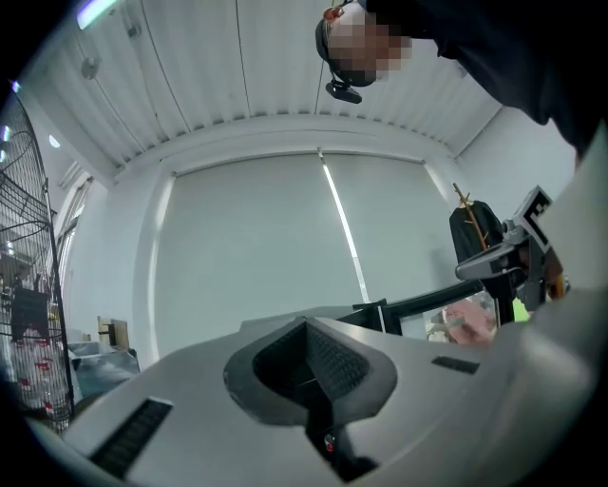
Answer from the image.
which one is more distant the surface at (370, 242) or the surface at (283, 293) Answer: It would be the surface at (370, 242).
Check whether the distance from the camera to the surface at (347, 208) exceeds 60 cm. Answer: Yep
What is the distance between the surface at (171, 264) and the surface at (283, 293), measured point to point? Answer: Just about 111 cm.
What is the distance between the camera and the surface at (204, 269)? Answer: It's 108 cm away.
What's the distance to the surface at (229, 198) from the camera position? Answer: 133 cm from the camera.
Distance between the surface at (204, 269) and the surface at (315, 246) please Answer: roughly 98 cm
